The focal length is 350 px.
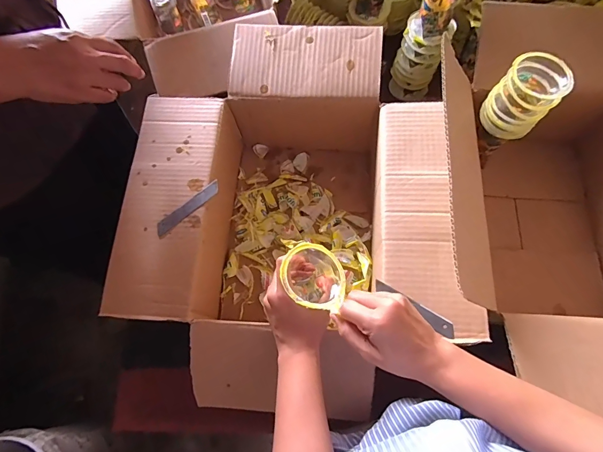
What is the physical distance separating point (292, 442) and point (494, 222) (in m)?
0.479

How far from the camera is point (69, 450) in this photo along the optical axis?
33.42 inches

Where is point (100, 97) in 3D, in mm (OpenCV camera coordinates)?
(-243, -155, 428)

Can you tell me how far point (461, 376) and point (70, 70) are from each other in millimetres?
511

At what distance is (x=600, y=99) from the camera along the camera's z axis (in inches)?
21.27

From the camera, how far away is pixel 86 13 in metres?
0.589

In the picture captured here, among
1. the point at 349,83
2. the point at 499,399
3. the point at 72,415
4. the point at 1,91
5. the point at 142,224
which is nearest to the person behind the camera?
the point at 499,399

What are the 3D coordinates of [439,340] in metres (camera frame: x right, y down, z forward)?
(0.133, 0.110, 0.340)

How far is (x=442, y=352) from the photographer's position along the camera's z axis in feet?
1.081

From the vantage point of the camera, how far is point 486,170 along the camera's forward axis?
0.698 m

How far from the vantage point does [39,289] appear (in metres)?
1.093

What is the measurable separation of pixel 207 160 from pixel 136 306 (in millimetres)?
216

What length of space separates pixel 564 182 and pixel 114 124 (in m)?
0.876

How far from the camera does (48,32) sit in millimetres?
377

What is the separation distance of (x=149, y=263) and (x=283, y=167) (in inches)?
11.09

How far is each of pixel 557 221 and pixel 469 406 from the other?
407 mm

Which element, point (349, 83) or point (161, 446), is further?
point (161, 446)

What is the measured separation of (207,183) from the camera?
0.494 m

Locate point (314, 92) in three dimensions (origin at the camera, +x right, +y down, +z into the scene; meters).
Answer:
(0.020, -0.200, 0.528)

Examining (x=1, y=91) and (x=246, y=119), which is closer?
(x=1, y=91)

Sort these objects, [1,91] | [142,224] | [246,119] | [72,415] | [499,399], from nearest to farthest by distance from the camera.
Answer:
[499,399], [1,91], [142,224], [246,119], [72,415]

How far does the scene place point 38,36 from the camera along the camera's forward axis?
0.372 meters

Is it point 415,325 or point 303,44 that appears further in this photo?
point 303,44
